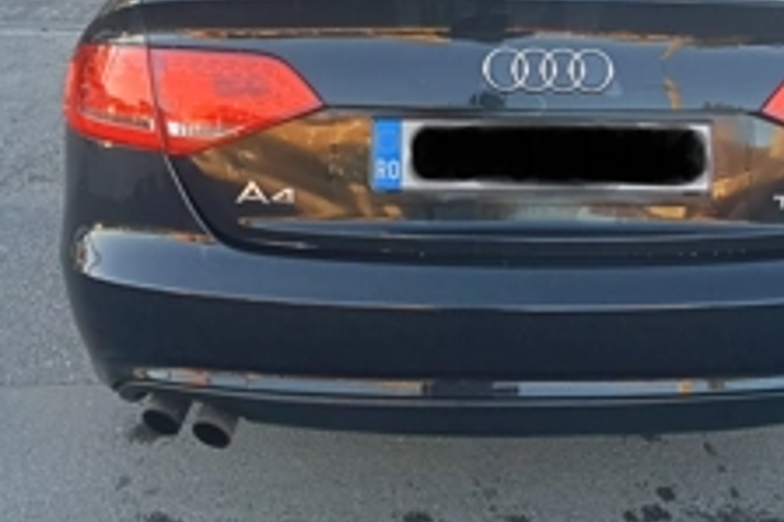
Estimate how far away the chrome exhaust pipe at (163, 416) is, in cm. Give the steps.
Opposite edges: (141, 414), (187, 414)
True span ~ 7.8 cm
Span in pixels = 187 - 141 = 46 px
Focal length ~ 1090 px
Distance = focal length * true span / span in pixels = 1090 * 7.8 / 46 = 184.8 cm
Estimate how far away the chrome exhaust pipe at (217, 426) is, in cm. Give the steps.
Opposite edges: (192, 421), (233, 436)
True span ~ 7.5 cm
Span in pixels = sqrt((233 - 192)**2 + (436 - 421)**2) = 44 px
Distance = focal length * true span / span in pixels = 1090 * 7.5 / 44 = 185.8 cm
